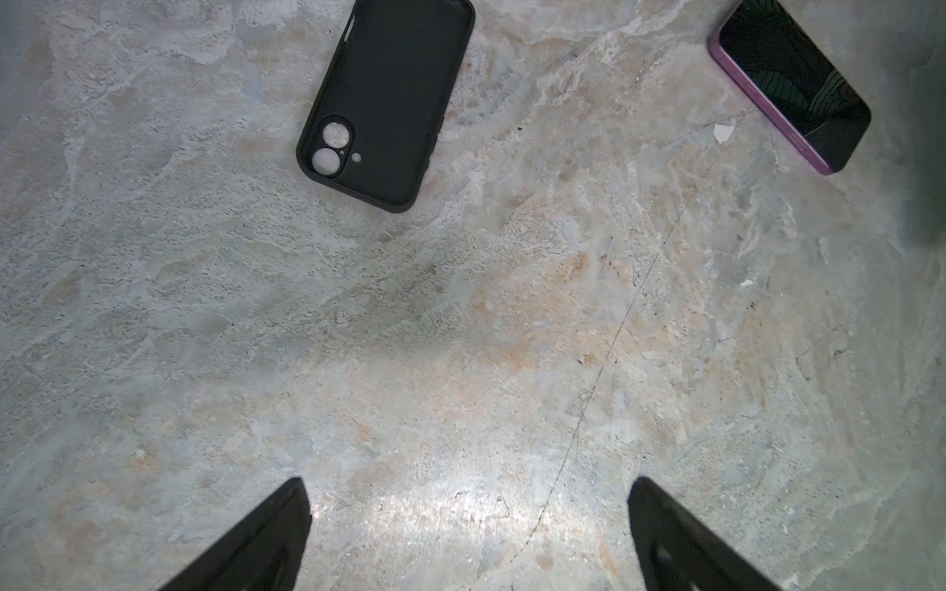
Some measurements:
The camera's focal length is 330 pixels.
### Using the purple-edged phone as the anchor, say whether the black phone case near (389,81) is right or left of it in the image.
left

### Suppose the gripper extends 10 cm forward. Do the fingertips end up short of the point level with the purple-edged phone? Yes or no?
Yes.

